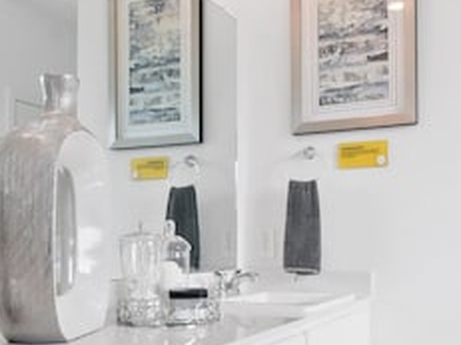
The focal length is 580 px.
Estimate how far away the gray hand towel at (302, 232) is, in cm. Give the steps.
Edge pixels: (302, 179), (301, 275)
Physical size ~ 39.0 cm
Apparent size = sqrt((302 - 301)**2 + (275 - 179)**2) = 96 px
Depth = focal length * physical size / apparent size = 580 * 39.0 / 96 = 235.6 cm
